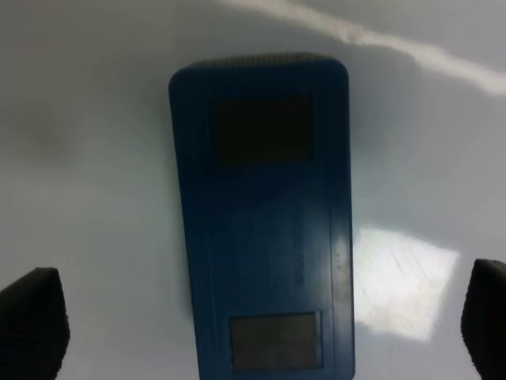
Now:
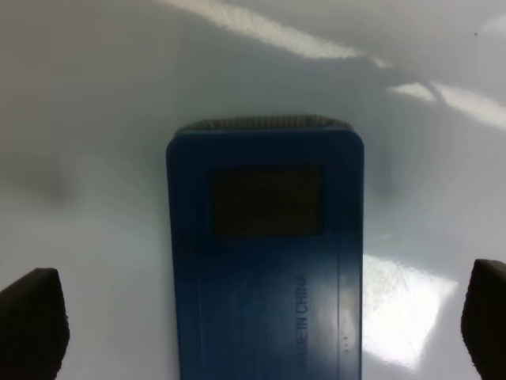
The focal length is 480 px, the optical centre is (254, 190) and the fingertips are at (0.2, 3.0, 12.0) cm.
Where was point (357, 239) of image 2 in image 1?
[345, 169]
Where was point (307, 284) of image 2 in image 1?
[302, 209]
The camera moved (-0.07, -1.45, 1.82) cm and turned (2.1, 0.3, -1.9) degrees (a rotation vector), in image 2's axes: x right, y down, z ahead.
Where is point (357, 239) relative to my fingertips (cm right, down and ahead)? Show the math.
Same point in image 1: (345, 169)
Lens distortion: small
With the camera's turn undone = (345, 169) rotated by (-2.1, -0.3, 1.9) degrees = (343, 190)
Disparity in y = 190 − 239 = -49 px
Pixels from centre = 190 − 190 = 0 px
Depth = (focal length × move down − pixels from centre × move ahead) / disparity = (480 × (-1.45) − 0 × 1.82) / (-49) = (-696 − 0) / (-49) = -696 / (-49) = 14.2 cm
Right of the camera = (x − centre x) × depth / focal length = (357 − 254) × 14.2 / 480 = 3.0 cm
Down from the camera = (y − centre y) × depth / focal length = (239 − 190) × 14.2 / 480 = 1.4 cm
Offset = (right, down, depth) − fingertips = (3.0, 1.4, 14.2) − (0.2, 3.0, 12.0) = (2.8, -1.6, 2.2) cm
Between the fingers? no
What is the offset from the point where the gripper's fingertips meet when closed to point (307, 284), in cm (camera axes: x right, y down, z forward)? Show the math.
Same point in image 1: (302, 209)
Lens distortion: small
With the camera's turn undone = (302, 209) rotated by (-2.1, -0.3, 1.9) degrees = (299, 228)
Disparity in y = 228 − 284 = -56 px
Pixels from centre = 228 − 190 = 38 px
Depth = (focal length × move down − pixels from centre × move ahead) / disparity = (480 × (-1.45) − 38 × 1.82) / (-56) = (-696 − 69.16) / (-56) = -765.16 / (-56) = 13.7 cm
Right of the camera = (x − centre x) × depth / focal length = (307 − 254) × 13.7 / 480 = 1.5 cm
Down from the camera = (y − centre y) × depth / focal length = (284 − 190) × 13.7 / 480 = 2.7 cm
Offset = (right, down, depth) − fingertips = (1.5, 2.7, 13.7) − (0.2, 3.0, 12.0) = (1.3, -0.3, 1.7) cm
Between the fingers? no
